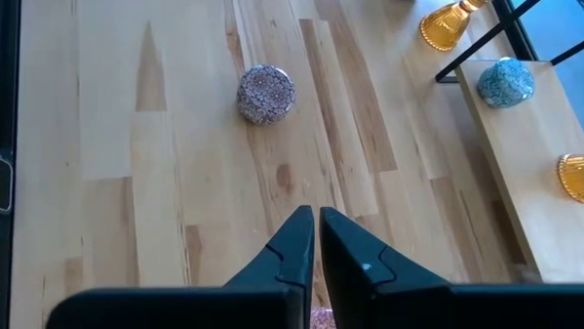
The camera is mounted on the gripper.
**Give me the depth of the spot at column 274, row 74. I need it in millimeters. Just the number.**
350

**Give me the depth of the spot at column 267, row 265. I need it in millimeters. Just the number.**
65

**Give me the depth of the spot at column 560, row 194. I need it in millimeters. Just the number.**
423

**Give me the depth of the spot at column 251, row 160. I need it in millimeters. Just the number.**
353

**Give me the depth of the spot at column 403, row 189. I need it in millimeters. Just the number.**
403

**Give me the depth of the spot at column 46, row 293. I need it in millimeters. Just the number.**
263

